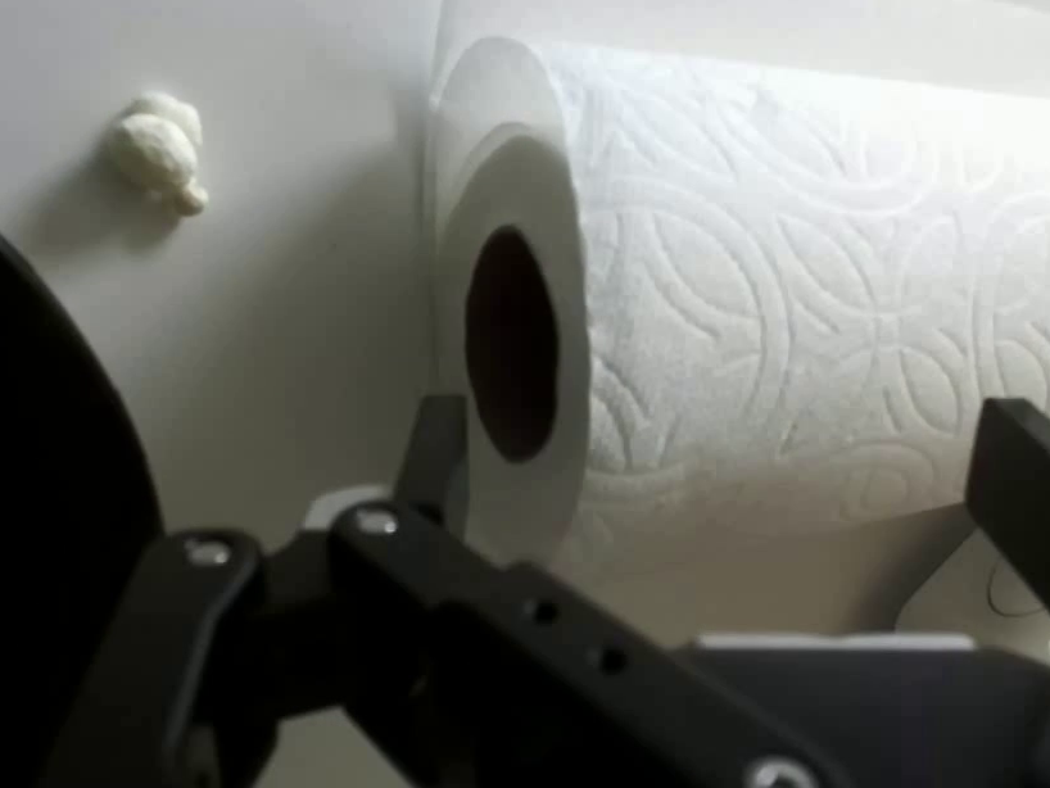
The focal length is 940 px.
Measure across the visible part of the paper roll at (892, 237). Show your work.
True size ≈ 9.5 cm
Edges: (892, 82), (892, 515)
Size in pixels = 515 - 82 = 433 px
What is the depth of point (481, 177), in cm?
19.2
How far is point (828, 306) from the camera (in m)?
0.174
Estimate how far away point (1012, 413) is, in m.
0.147
